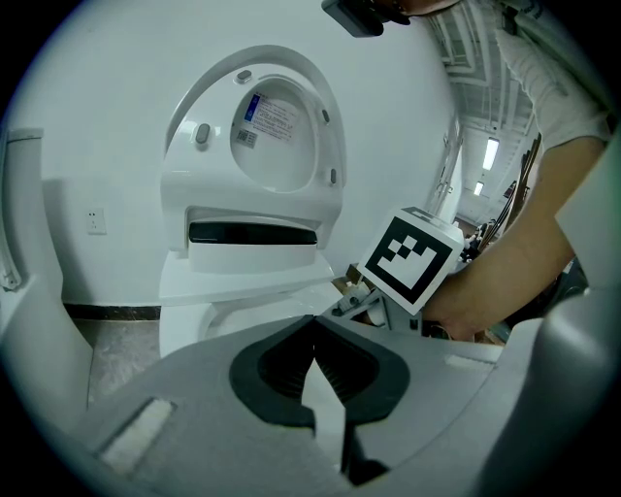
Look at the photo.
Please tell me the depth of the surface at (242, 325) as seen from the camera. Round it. About 33 cm
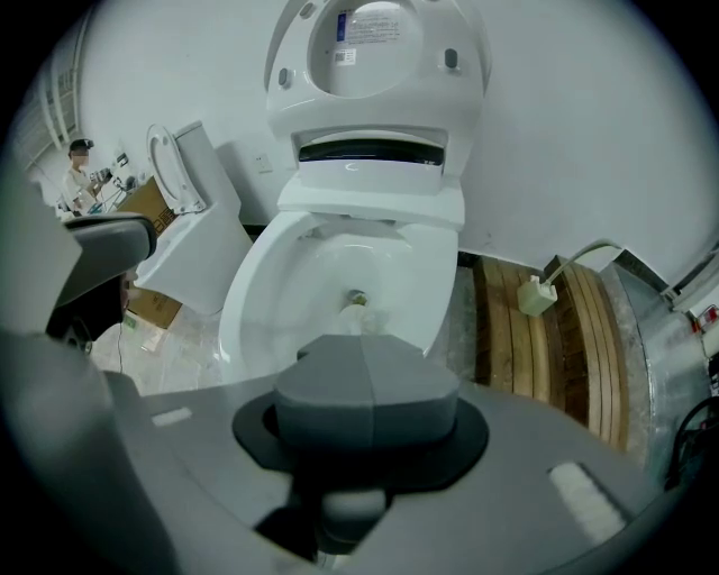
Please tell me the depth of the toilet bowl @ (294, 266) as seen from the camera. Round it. About 41 cm
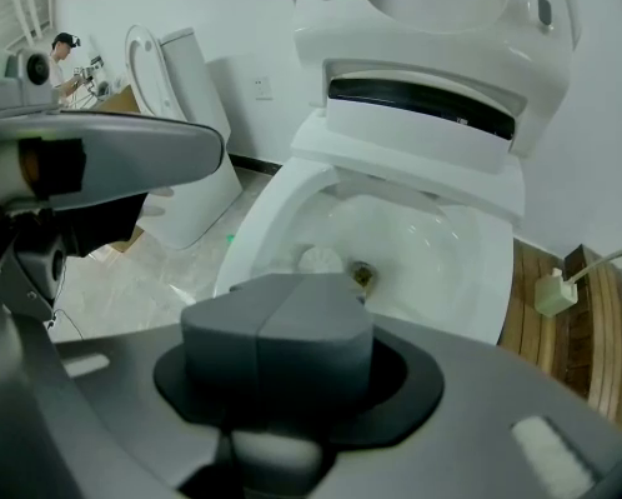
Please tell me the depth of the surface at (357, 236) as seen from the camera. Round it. About 42 cm
